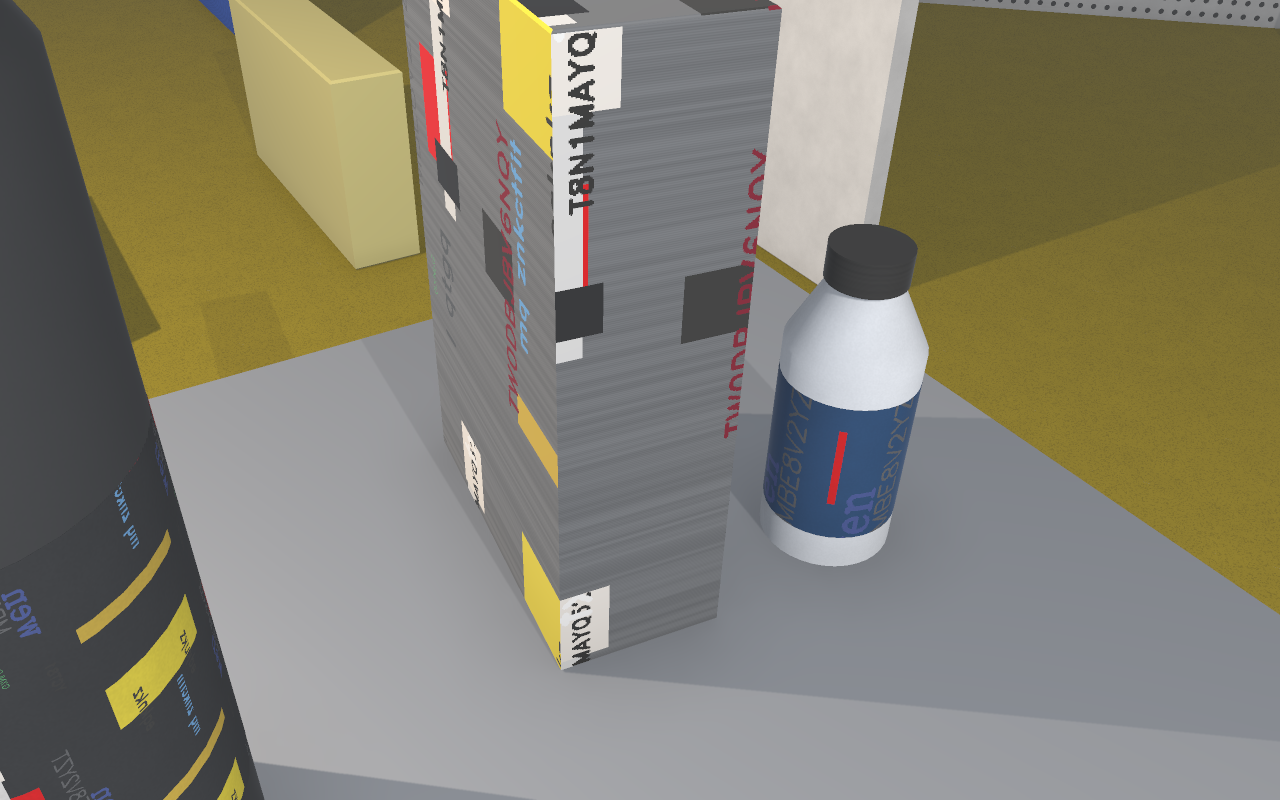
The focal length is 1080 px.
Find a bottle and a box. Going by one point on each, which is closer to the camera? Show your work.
Bottle: pixel (845, 401), depth ~ 37.1 cm
Box: pixel (594, 288), depth ~ 28.7 cm
Comparison: 28.7 < 37.1
Answer: box
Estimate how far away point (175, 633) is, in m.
0.236
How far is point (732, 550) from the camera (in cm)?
42.1
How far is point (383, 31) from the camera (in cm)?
285.5
